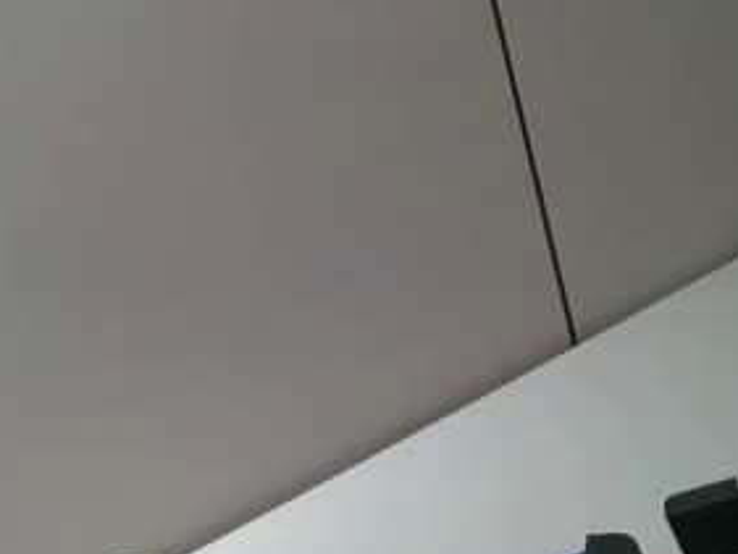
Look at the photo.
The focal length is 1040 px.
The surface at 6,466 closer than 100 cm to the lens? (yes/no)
Yes
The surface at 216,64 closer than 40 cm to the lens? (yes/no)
No
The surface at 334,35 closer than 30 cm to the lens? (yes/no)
No
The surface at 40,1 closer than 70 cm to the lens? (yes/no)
Yes
